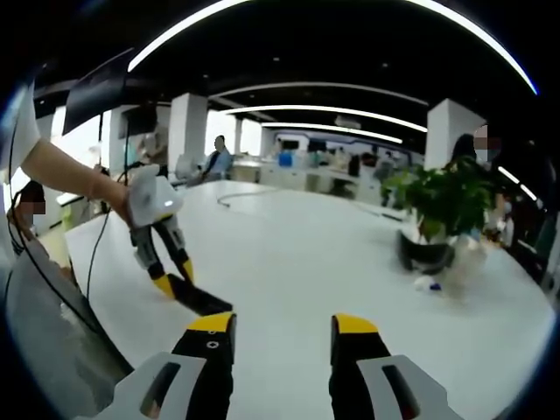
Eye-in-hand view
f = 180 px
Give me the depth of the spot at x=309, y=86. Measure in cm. Close to 279.2 cm.
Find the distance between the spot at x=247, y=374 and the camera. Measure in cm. 16.3 cm, roughly.
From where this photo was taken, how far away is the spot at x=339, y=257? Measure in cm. Approximately 43.5 cm.
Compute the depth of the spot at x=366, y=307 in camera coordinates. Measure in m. Estimated at 0.280 m.
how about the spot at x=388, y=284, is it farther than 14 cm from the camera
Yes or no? Yes.
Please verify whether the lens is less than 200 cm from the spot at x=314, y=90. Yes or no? No.
